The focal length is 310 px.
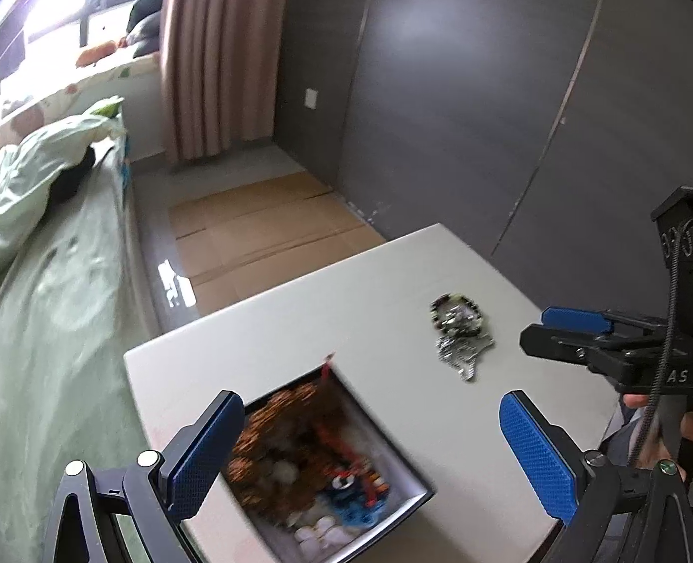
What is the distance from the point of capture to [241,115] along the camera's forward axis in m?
1.375

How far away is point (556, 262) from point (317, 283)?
592mm

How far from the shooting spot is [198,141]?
1.289m

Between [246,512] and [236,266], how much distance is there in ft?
2.918

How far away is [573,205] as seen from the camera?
1.712 ft

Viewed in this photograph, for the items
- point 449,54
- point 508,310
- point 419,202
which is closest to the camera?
point 508,310

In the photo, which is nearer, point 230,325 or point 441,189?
point 230,325

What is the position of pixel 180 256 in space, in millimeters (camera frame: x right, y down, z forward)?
(-577, -95, 953)

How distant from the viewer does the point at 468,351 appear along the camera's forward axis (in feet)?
0.959

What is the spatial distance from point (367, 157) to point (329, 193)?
0.304 metres

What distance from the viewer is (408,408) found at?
245mm

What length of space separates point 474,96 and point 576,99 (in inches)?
10.51

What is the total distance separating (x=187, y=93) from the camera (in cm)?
108.4

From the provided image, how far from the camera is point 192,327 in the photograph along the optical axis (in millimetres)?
273

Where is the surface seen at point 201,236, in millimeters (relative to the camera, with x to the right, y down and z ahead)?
(-533, -171, 1033)

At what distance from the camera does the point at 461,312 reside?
1.056ft

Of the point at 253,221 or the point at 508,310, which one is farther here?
the point at 253,221

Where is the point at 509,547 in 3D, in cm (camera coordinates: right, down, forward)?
(12.8, 21.5, 15.0)

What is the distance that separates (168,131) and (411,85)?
3.660ft

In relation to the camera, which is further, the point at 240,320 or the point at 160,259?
the point at 160,259

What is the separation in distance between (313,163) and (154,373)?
1.305 meters

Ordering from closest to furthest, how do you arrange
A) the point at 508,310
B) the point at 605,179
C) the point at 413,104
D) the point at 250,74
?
1. the point at 508,310
2. the point at 605,179
3. the point at 413,104
4. the point at 250,74

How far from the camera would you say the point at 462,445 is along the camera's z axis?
22.3 cm
